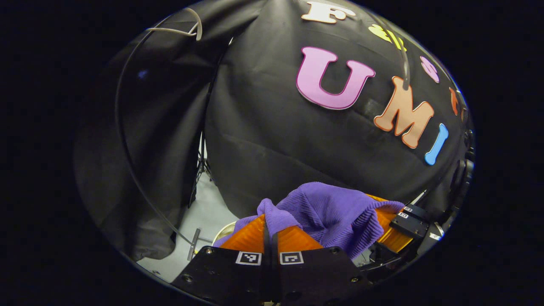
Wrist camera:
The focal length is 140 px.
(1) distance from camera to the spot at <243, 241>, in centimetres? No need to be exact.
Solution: Roughly 8 cm.
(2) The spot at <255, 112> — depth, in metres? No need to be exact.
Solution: Roughly 0.55 m.
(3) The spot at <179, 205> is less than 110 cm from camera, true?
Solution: yep
